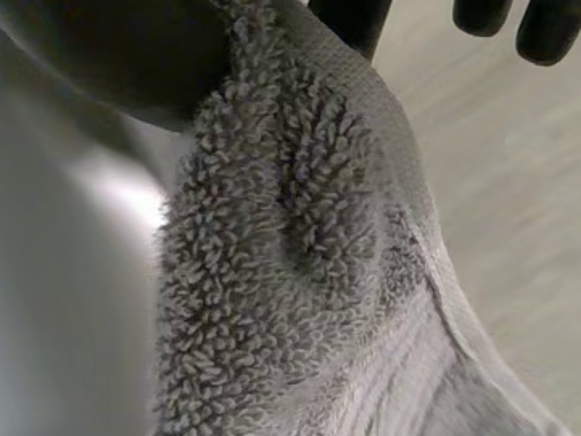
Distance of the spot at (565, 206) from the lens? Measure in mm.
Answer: 558 mm
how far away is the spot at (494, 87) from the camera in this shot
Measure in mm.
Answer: 600 mm
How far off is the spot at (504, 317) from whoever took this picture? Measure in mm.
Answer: 567 mm
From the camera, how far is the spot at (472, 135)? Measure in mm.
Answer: 602 mm
